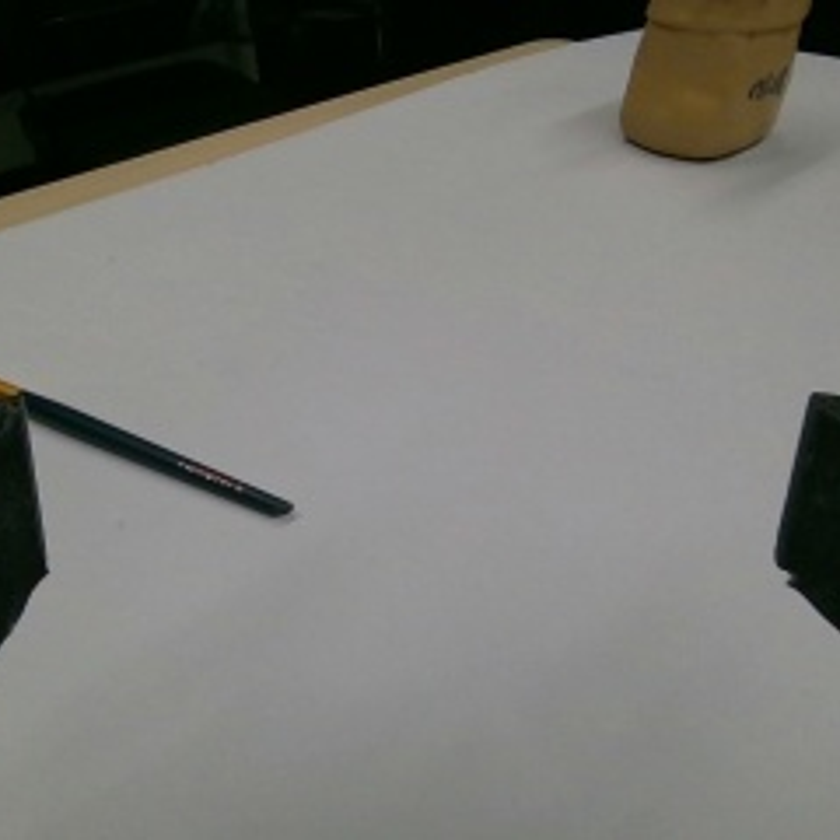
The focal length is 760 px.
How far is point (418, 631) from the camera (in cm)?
18.2
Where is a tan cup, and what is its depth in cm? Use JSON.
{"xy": [715, 54], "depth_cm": 35.4}
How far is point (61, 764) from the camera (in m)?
0.16
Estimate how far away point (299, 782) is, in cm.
15.6
